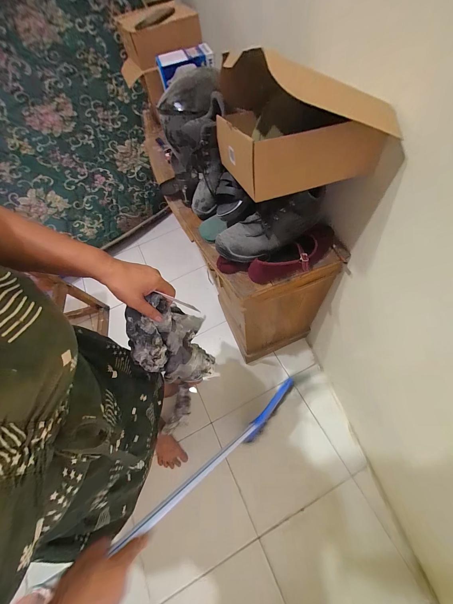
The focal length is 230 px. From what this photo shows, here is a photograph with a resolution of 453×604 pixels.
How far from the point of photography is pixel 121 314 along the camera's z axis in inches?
49.86

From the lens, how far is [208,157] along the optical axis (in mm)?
572

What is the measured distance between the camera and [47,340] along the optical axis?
0.219 meters

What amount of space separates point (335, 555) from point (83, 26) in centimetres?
217.7

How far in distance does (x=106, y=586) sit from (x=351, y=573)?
839 millimetres

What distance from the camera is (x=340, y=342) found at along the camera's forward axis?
804 mm

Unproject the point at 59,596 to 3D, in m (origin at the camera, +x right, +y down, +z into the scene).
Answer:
(-0.183, 0.323, 0.251)

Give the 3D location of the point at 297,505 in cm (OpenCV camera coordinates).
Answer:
(25.6, 73.2, 82.3)

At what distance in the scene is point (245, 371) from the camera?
104.9 centimetres

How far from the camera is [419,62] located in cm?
43.3

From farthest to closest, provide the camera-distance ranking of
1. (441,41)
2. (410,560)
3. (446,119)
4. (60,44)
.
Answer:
(60,44)
(410,560)
(446,119)
(441,41)

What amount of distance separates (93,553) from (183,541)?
28.63 inches

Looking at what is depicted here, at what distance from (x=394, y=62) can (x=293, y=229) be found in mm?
338

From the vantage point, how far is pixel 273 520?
32.05 inches

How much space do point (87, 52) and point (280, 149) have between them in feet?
4.145

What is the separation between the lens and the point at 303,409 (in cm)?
95.4

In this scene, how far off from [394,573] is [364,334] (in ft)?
2.301

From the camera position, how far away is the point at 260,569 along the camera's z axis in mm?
751

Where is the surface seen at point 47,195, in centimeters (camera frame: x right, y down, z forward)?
(-89.4, -53.2, 114.1)

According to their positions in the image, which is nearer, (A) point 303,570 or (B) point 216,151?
(B) point 216,151

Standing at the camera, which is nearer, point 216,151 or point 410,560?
point 216,151

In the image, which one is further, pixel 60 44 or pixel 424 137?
pixel 60 44

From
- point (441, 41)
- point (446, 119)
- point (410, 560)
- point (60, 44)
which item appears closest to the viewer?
point (441, 41)
